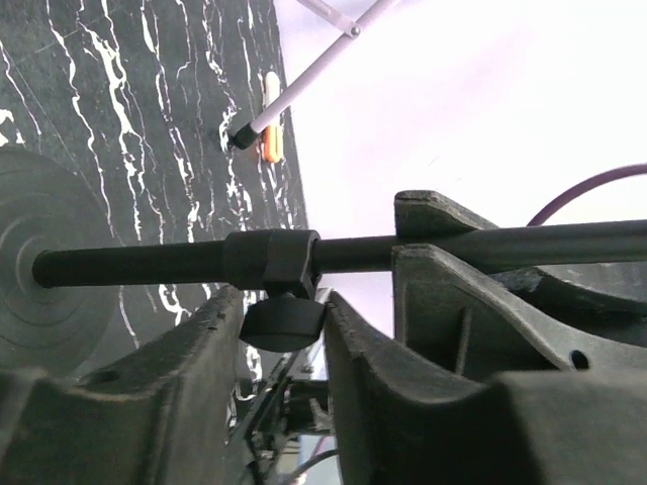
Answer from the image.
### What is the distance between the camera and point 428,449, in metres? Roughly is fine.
0.05 metres

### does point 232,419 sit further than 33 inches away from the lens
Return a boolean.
false

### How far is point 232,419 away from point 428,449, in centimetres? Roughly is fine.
38 centimetres

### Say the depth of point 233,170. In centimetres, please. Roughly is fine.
44 centimetres

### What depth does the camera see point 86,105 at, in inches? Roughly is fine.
10 inches

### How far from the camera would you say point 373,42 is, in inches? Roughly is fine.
26 inches

